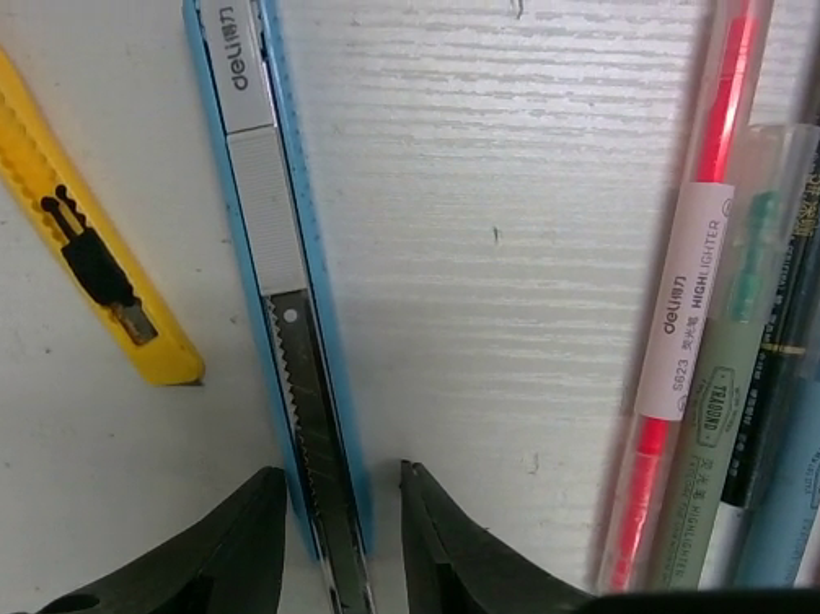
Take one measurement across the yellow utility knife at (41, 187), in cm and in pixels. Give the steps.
Actual size ≈ 1.4 cm
Opposite edges: (19, 203), (72, 165)
Size in the image = √((72 − 19)² + (203 − 165)²) = 65 px
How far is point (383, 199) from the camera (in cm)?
13.6
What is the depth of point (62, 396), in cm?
15.0
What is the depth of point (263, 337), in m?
0.140
